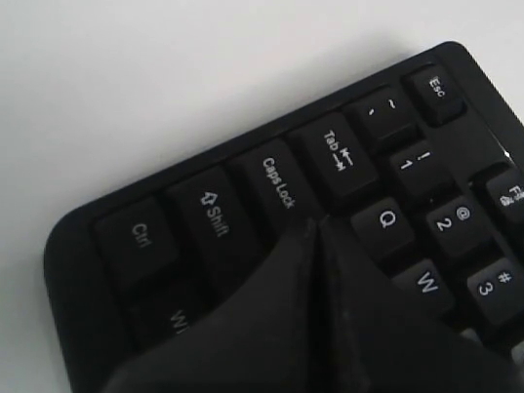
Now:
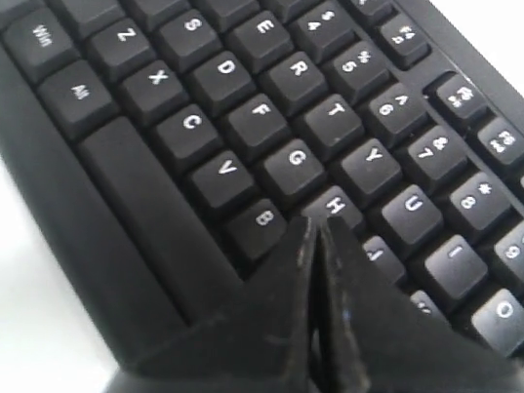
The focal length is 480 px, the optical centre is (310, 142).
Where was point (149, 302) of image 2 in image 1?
out of view
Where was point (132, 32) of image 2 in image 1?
hidden
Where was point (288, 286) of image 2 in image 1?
on the gripper
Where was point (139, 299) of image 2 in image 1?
out of view
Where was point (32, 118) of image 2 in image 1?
out of view
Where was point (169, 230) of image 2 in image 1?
out of view
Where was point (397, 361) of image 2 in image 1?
on the gripper
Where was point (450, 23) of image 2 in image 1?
out of view
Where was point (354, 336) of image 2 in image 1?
on the gripper
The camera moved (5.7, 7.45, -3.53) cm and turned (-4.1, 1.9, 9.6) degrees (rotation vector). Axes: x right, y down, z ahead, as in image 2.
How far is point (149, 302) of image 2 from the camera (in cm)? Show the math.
Same point in image 1: out of view, so can't triangulate
Depth ≈ 13.2 cm
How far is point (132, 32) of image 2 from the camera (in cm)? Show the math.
Same point in image 1: hidden, so can't triangulate
Depth ≈ 15.5 cm
